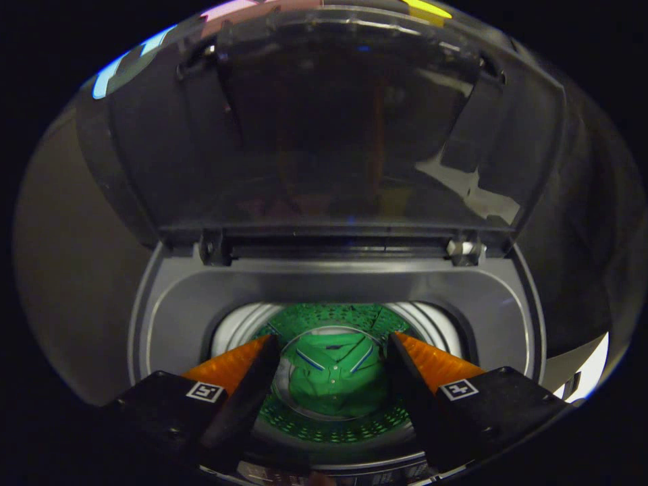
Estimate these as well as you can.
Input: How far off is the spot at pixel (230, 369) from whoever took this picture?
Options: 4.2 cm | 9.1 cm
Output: 9.1 cm
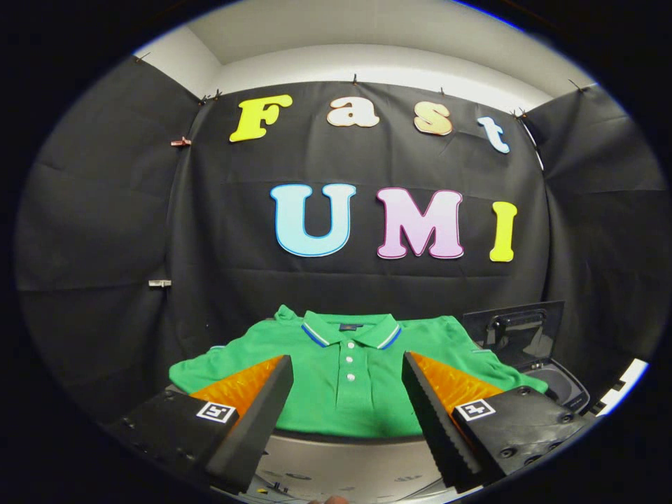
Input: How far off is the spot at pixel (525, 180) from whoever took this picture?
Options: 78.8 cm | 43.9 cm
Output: 78.8 cm
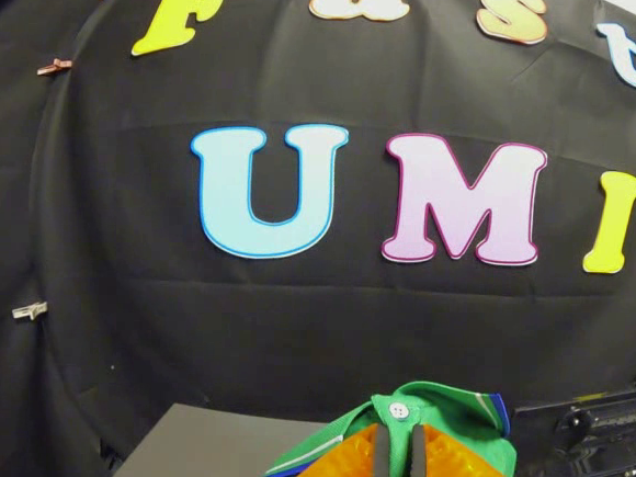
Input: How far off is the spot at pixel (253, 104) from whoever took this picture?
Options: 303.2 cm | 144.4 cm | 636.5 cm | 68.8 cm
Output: 68.8 cm
